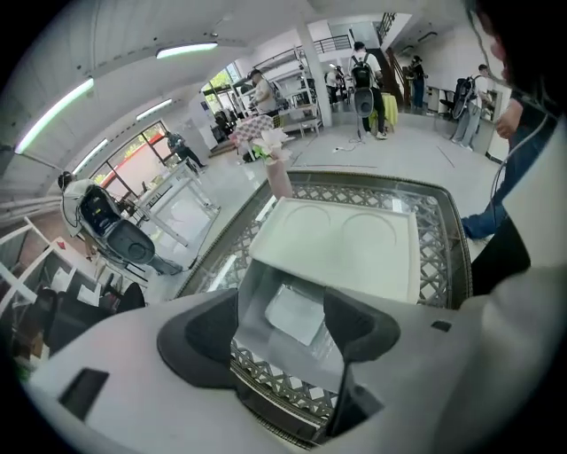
Query: Locate an open box and estimate the distance from the camera (cm).
Result: <341, 248>, 20 cm
